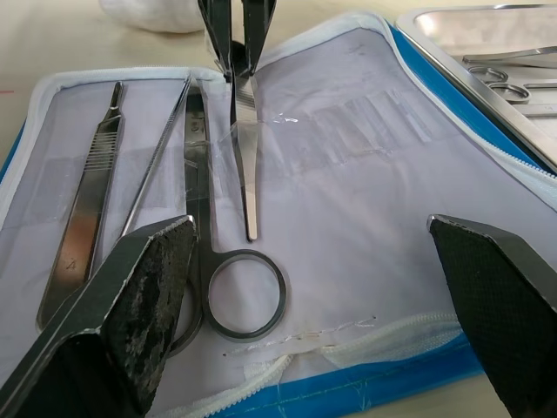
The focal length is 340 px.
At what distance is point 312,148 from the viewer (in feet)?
0.419

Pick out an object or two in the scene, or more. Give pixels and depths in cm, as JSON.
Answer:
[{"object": "flat silver handle", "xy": [88, 218], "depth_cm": 10.7}]

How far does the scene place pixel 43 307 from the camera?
87mm

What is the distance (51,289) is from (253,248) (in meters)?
0.056

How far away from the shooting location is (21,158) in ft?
0.405

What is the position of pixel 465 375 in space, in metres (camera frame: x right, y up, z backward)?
(0.042, -0.038, -0.076)

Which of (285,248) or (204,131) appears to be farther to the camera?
(204,131)

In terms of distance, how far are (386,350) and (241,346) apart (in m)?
0.036

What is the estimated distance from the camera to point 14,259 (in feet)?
0.325

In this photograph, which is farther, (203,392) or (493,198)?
(493,198)

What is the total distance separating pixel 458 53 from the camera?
20.9 centimetres

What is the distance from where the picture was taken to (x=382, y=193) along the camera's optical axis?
11.3 centimetres

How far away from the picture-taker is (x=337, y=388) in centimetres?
7.8

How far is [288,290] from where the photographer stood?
0.095 meters

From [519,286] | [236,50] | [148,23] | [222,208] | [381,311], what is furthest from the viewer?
[148,23]

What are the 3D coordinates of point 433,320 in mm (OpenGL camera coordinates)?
(38, -27, -82)

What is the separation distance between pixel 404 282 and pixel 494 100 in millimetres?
100

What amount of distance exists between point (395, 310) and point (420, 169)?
5.4 cm
